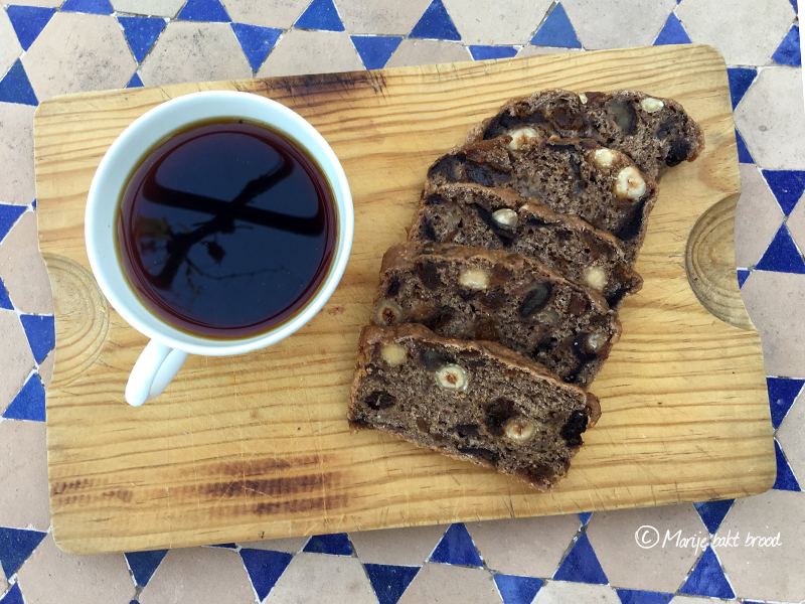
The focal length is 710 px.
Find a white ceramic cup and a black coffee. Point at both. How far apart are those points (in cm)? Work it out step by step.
White ceramic cup: at (106, 228), depth: about 23.2 cm
Black coffee: at (226, 229), depth: about 24.5 cm
Offset in the image plane: about 3.6 cm
Depth offset = 24.5 - 23.2 = 1.3 cm
Straight-line distance = sqrt(offset in the image plane^2 + depth offset^2) = sqrt(3.6^2 + 1.3^2) = 3.8 cm
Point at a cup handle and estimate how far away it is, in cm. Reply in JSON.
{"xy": [153, 371], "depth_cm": 22.6}
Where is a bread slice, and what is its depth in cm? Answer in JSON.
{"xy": [498, 304], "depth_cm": 28.5}
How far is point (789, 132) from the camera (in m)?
0.360
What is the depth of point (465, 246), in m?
0.286
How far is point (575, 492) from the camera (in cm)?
30.6
